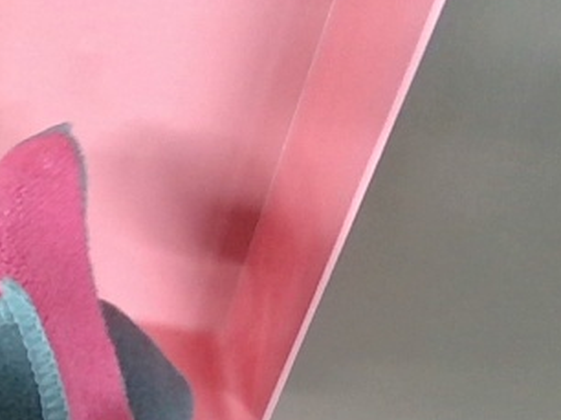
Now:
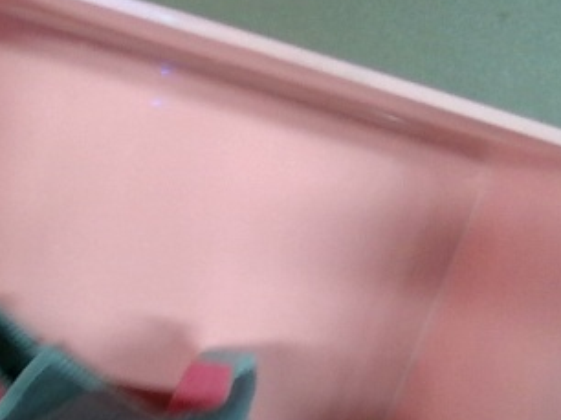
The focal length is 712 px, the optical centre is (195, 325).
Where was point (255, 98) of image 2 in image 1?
out of view
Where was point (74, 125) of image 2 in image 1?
out of view
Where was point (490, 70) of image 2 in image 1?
out of view
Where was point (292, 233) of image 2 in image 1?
out of view
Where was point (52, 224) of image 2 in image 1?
out of view
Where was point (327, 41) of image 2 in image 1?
out of view
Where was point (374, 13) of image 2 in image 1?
out of view
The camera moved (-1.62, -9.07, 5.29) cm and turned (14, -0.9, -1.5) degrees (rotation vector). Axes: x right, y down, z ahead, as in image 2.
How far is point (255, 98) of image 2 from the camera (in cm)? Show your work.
In image 1: out of view, so can't triangulate
Depth by eye ≈ 26.7 cm
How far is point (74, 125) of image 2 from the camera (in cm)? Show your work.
In image 1: out of view, so can't triangulate
Depth by eye ≈ 26.9 cm
